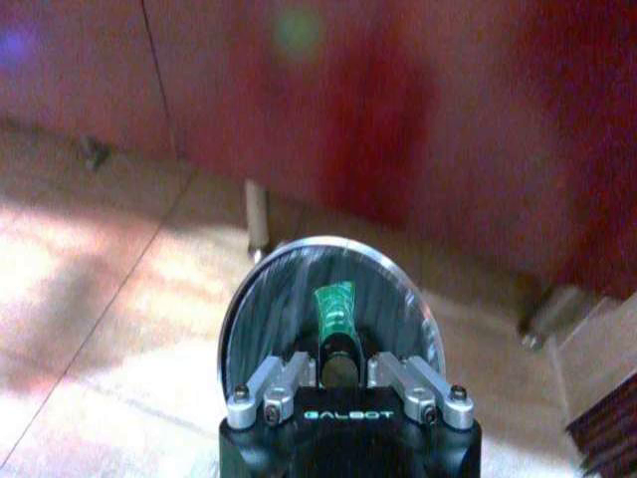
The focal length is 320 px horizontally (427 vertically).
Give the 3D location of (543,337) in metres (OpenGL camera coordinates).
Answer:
(0.449, -0.137, -0.648)

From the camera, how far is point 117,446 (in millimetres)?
508

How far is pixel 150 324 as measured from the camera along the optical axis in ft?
2.063

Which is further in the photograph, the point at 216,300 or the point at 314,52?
the point at 216,300

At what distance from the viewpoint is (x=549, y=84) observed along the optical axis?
1.234 feet

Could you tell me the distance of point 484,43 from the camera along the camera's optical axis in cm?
37.1

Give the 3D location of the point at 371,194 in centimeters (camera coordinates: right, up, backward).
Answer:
(8.2, 6.2, -52.3)

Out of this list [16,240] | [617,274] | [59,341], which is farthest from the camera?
[16,240]

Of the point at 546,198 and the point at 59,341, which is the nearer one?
the point at 546,198

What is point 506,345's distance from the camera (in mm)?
665

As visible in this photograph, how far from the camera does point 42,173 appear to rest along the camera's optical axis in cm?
82.7

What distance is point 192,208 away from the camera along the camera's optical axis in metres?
0.808

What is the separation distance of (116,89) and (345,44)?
39.8 cm

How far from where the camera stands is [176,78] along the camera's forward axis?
50.2 cm

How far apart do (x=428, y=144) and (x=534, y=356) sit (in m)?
0.445

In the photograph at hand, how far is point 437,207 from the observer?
0.503 metres

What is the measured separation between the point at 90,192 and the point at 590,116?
0.994 meters

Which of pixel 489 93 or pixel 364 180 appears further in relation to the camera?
pixel 364 180

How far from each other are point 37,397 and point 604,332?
0.953 m

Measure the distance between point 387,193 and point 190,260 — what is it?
1.490 feet

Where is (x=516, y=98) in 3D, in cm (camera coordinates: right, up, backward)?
(23.8, 13.6, -39.3)

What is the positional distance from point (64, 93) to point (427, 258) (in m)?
0.774

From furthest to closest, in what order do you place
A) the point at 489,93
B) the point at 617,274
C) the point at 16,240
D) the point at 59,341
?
the point at 16,240, the point at 59,341, the point at 617,274, the point at 489,93
